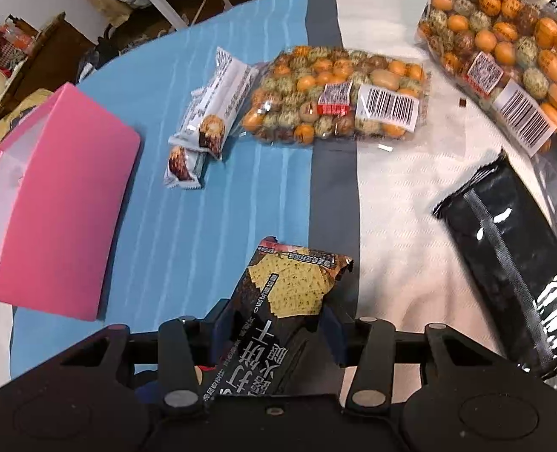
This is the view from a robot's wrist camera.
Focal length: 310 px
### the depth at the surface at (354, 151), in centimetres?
20.5 cm

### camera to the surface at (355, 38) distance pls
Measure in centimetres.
23.7 cm

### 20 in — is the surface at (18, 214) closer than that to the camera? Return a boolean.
true

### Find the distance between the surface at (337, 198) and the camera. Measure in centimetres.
20.1 cm

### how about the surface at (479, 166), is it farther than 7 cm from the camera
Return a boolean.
true

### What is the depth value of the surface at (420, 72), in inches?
7.5 in

